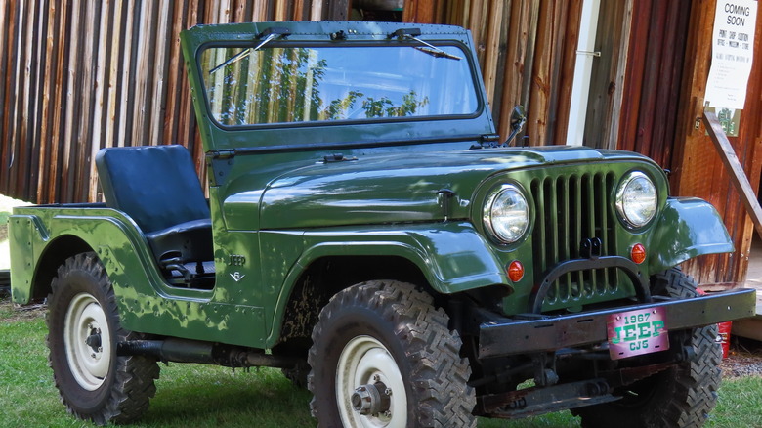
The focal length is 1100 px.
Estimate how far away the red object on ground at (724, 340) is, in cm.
723.8
